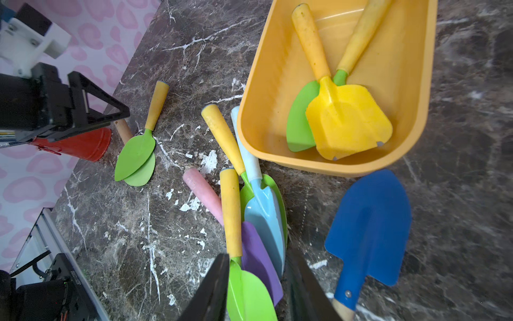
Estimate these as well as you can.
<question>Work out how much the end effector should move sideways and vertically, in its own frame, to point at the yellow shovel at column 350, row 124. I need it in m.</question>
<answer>Move the gripper 0.102 metres to the right and 0.034 metres up.</answer>
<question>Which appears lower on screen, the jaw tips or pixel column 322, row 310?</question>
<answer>Pixel column 322, row 310 is lower in the frame.</answer>
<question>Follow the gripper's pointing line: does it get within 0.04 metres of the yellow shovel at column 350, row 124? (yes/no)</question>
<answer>no</answer>
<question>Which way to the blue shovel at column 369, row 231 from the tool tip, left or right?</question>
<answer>The blue shovel at column 369, row 231? right.</answer>
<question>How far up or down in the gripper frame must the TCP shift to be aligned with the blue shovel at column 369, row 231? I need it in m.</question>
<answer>In the tool frame, the vertical correction needed to align with the blue shovel at column 369, row 231 is 0.045 metres down.</answer>
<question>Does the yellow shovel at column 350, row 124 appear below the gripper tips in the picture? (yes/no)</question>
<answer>No.</answer>
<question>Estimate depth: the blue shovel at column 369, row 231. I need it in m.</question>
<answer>Estimated at 0.172 metres.</answer>
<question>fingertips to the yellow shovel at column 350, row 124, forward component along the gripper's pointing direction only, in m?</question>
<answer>0.129 metres in the pointing direction.</answer>
